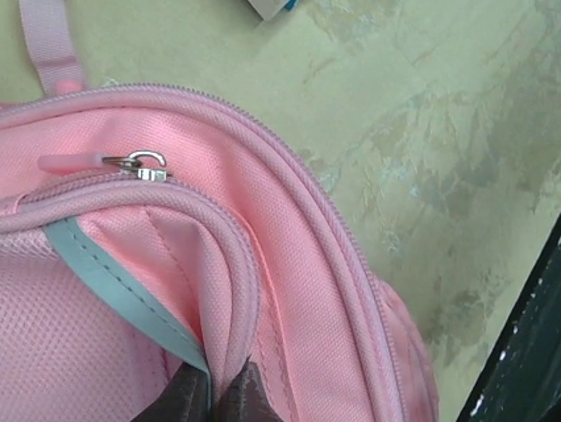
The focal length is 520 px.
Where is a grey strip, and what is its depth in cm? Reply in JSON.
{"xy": [90, 261], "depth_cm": 13.1}
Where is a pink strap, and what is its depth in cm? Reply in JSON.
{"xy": [58, 66], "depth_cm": 30.7}
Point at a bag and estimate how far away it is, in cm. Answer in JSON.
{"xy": [32, 260], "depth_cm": 13.8}
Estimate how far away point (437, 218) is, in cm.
38.6
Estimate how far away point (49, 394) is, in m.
0.151
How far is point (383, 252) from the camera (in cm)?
36.9
